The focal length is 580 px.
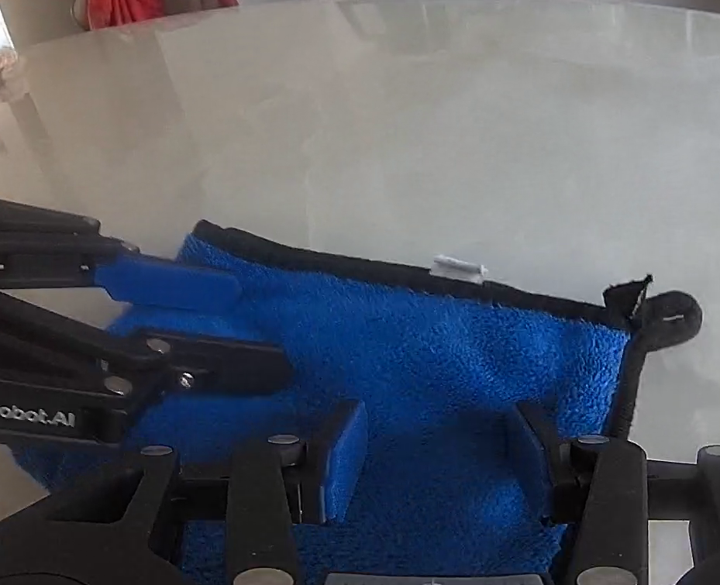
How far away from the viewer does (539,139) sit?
0.303 m

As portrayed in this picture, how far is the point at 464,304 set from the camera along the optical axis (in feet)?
0.646

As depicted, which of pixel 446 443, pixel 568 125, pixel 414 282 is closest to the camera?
pixel 446 443

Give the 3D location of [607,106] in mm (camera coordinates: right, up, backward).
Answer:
(148, 114, -319)

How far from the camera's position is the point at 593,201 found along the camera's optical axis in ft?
0.838

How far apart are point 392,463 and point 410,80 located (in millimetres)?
316

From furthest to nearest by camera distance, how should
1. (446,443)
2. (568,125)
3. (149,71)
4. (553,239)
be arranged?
(149,71), (568,125), (553,239), (446,443)

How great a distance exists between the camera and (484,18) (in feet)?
1.552

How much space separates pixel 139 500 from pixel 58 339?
0.304 ft

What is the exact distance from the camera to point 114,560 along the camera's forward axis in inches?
2.43

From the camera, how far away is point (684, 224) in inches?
9.04

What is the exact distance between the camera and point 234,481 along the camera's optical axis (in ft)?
0.276

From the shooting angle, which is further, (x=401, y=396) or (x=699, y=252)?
(x=699, y=252)

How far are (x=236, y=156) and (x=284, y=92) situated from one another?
0.095m

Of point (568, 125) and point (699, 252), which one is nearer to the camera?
point (699, 252)

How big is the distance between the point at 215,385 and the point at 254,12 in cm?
62.0

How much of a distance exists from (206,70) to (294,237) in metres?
0.327

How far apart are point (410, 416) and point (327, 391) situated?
0.037 metres

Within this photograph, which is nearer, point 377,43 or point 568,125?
point 568,125

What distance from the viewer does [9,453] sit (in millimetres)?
221

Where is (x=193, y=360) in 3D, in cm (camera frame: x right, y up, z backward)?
(-5.0, -2.0, -16.8)

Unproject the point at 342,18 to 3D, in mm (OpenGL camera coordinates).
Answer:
(-25, 278, -551)

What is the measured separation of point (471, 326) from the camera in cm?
19.0
